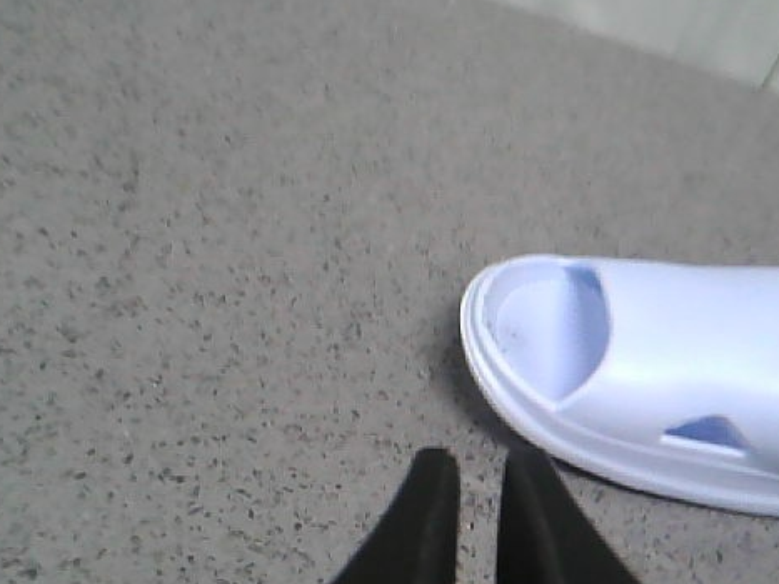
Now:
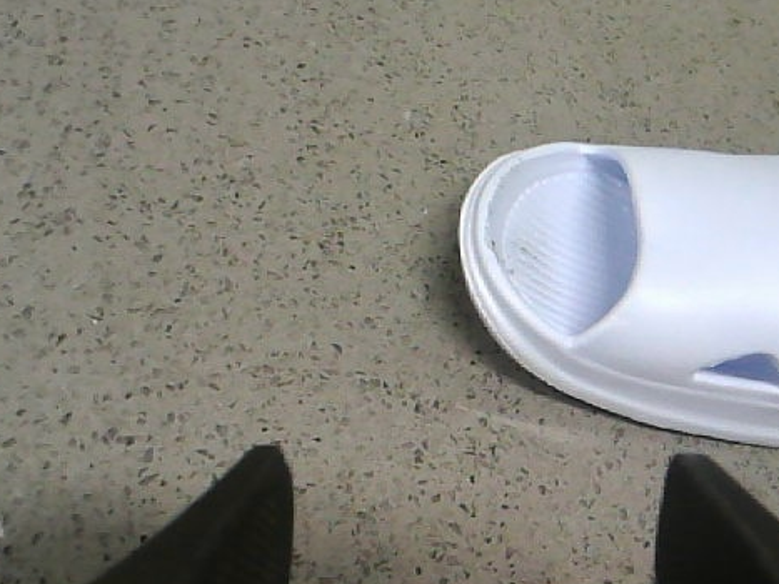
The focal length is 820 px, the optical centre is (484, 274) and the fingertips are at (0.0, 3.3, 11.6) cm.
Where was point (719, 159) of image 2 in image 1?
[675, 270]
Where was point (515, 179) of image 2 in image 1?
[506, 280]
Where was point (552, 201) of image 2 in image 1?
[537, 299]
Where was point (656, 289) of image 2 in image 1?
[625, 363]
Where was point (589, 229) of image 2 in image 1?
[569, 321]
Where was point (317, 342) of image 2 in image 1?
[338, 408]
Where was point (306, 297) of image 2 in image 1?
[329, 373]
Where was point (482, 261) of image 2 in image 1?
[480, 339]
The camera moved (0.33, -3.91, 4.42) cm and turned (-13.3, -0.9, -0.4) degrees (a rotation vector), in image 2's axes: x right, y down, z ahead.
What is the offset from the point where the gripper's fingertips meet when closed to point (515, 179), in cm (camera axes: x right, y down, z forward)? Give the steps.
Same point in image 1: (506, 280)
Lens distortion: small
Corrected for the turn = (506, 280) rotated by (13.3, 0.9, 0.4) degrees = (520, 87)
Disparity in y = 87 - 179 = -92 px
Pixels from centre = 87 - 274 = -187 px
Depth = (focal length * move down - pixels from centre * move ahead) / disparity = (820 * (-3.91) - (-187) * 4.42) / (-92) = (-3206.2 - (-826.54)) / (-92) = -2379.66 / (-92) = 25.9 cm
Right of the camera = (x - centre x) * depth / focal length = (515 - 484) * 25.9 / 820 = 1.0 cm
Down from the camera = (y - centre y) * depth / focal length = (179 - 274) * 25.9 / 820 = -3.0 cm
Offset = (right, down, depth) - fingertips = (1.0, -3.0, 25.9) - (0.0, 3.3, 11.6) = (1.0, -6.3, 14.3) cm
Would the fingertips close on that exact spot? no
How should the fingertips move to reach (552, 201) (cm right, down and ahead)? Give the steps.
Same point in image 1: (537, 299)
Lens distortion: small
Corrected for the turn = (537, 299) rotated by (13.3, 0.9, 0.4) degrees = (552, 107)
Disparity in y = 107 - 201 = -94 px
Pixels from centre = 107 - 274 = -167 px
Depth = (focal length * move down - pixels from centre * move ahead) / disparity = (820 * (-3.91) - (-167) * 4.42) / (-94) = (-3206.2 - (-738.14)) / (-94) = -2468.06 / (-94) = 26.3 cm
Right of the camera = (x - centre x) * depth / focal length = (552 - 484) * 26.3 / 820 = 2.2 cm
Down from the camera = (y - centre y) * depth / focal length = (201 - 274) * 26.3 / 820 = -2.3 cm
Offset = (right, down, depth) - fingertips = (2.2, -2.3, 26.3) - (0.0, 3.3, 11.6) = (2.2, -5.6, 14.7) cm
Would the fingertips close on that exact spot? no
